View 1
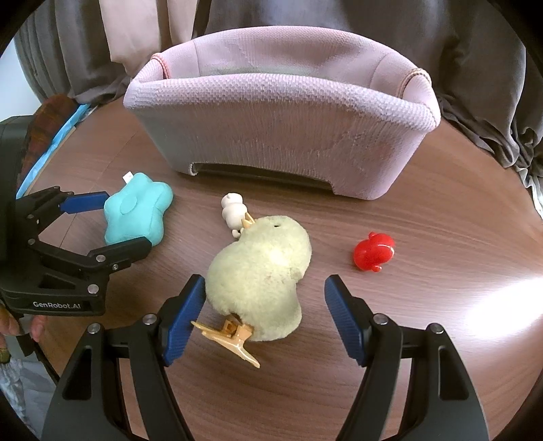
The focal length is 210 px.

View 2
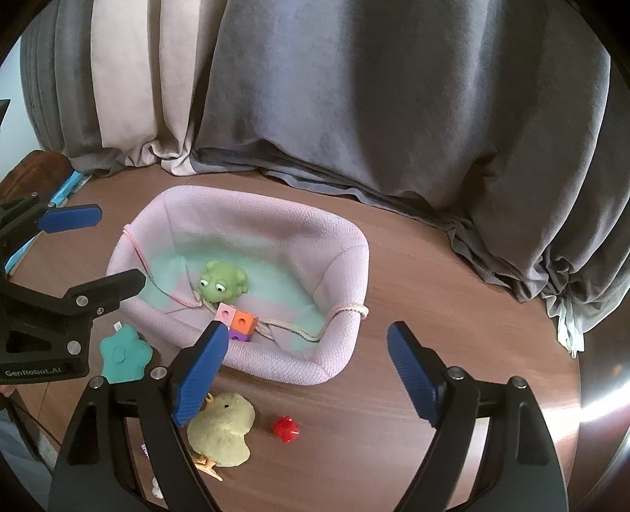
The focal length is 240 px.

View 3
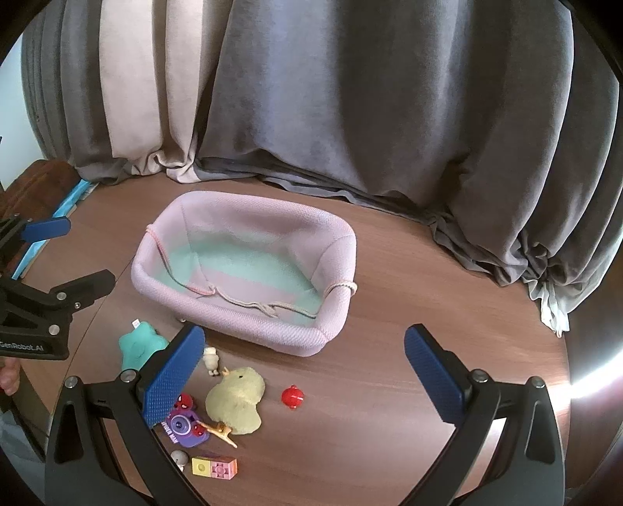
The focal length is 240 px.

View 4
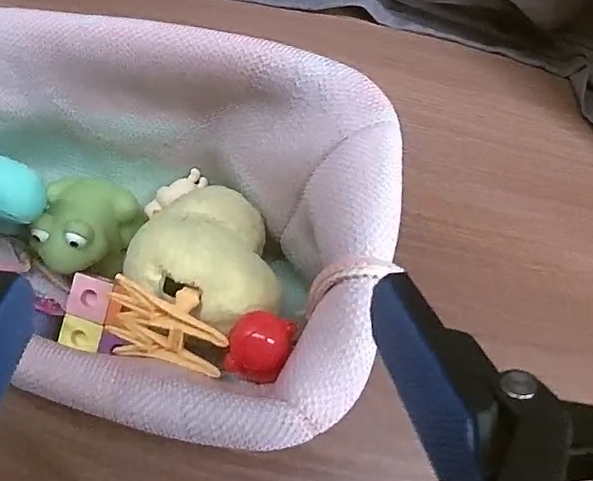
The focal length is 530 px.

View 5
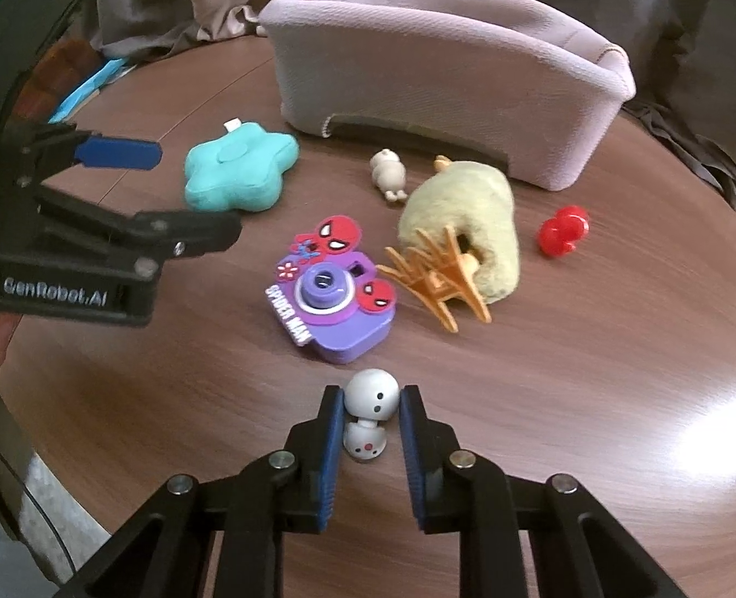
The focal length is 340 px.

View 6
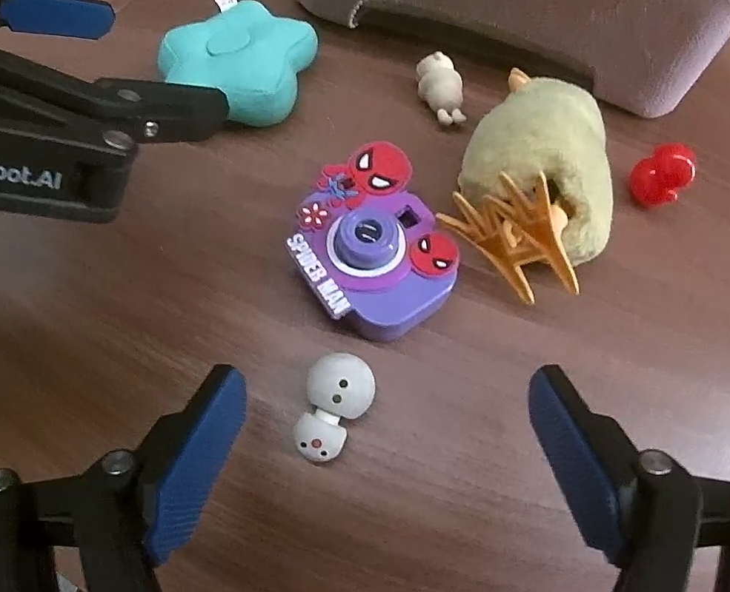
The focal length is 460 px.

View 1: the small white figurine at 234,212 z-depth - 15.4 cm.
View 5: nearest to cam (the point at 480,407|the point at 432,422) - The point at 432,422.
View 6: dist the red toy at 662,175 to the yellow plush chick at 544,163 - 7.5 cm.
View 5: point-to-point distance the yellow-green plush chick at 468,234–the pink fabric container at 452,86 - 9.7 cm.
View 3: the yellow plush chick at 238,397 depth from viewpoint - 19.6 cm.
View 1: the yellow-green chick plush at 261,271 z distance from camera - 9.8 cm.
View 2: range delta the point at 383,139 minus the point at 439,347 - 6.3 cm.
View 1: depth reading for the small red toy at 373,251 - 11.9 cm.
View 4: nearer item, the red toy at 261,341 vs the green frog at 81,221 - The red toy.
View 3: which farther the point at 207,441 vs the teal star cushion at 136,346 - The teal star cushion at 136,346.
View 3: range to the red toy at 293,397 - 21.4 cm.
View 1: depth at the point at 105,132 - 29.0 cm.
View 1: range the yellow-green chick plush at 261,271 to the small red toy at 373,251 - 7.4 cm.
